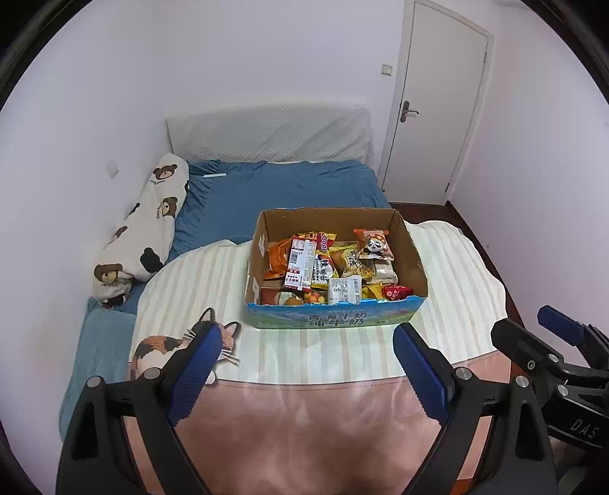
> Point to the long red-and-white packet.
(298, 263)
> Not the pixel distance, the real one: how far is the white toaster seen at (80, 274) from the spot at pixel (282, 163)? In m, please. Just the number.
Not found
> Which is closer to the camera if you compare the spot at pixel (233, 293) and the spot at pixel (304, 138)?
spot at pixel (233, 293)
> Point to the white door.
(437, 98)
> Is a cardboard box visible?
Yep
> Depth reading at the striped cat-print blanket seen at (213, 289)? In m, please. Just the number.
0.49
